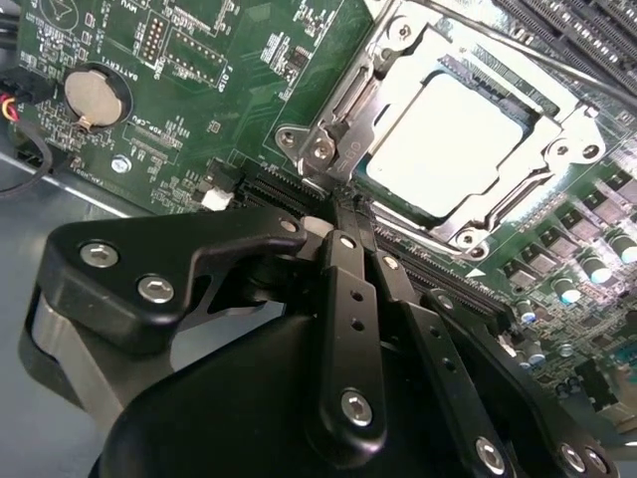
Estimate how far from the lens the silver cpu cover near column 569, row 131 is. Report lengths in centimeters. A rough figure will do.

13 cm from the camera.

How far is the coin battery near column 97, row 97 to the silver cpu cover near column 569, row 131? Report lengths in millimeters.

That's roughly 164 mm.

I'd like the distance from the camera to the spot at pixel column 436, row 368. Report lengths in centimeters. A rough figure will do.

Looks like 8 cm.

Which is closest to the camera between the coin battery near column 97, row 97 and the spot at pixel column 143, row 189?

The coin battery near column 97, row 97 is nearer the lens.

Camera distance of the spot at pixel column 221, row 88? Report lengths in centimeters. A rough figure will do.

Roughly 14 cm from the viewpoint.

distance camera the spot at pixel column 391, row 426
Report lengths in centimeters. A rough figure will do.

Around 7 cm.

